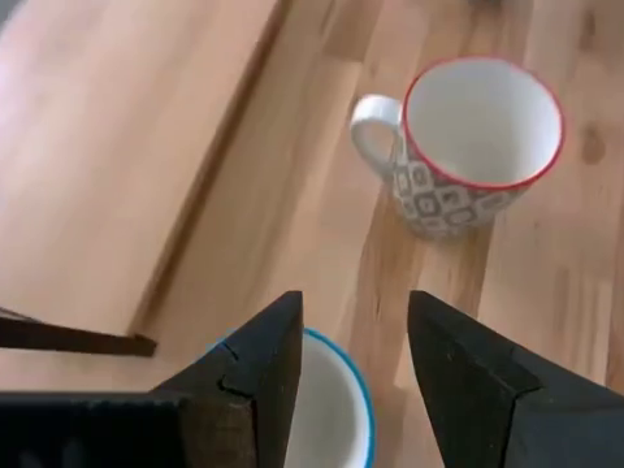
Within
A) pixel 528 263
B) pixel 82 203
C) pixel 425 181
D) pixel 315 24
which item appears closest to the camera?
pixel 425 181

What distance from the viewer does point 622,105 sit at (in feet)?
1.11

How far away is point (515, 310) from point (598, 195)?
4.57 inches

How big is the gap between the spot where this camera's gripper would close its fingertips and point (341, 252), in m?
0.20

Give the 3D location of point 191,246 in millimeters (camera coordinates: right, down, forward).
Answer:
(-88, 9, 310)

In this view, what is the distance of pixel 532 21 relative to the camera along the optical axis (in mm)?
374

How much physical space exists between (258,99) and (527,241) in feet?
0.79

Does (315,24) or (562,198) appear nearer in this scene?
(562,198)

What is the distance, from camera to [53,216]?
0.893ft

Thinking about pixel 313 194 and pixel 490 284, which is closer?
pixel 490 284

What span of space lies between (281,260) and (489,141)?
159 millimetres

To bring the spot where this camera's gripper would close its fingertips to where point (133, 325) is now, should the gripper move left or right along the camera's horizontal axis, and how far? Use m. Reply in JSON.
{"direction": "left", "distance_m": 0.118}

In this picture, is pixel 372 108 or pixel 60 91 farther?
pixel 60 91

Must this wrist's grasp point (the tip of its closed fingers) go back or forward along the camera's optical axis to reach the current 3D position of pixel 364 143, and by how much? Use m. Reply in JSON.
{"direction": "forward", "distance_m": 0.152}

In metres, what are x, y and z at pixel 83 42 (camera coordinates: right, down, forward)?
(-0.174, -0.146, 0.324)

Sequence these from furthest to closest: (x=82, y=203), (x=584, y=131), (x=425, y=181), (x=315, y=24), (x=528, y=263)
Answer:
(x=315, y=24)
(x=584, y=131)
(x=528, y=263)
(x=82, y=203)
(x=425, y=181)

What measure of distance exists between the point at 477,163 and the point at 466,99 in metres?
0.05

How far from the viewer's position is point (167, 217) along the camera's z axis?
10.61 inches

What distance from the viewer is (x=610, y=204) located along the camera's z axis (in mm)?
309

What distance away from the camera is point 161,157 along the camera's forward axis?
28.5 cm

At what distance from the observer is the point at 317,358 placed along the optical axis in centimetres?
18.4

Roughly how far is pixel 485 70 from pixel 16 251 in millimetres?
300

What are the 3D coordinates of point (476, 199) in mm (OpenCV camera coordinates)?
(85, -18, 215)

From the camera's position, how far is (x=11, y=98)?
0.31 m

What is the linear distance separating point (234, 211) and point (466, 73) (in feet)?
0.60

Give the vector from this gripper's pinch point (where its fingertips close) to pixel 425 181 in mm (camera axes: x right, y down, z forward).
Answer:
(48, -48, 116)

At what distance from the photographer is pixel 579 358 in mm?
272
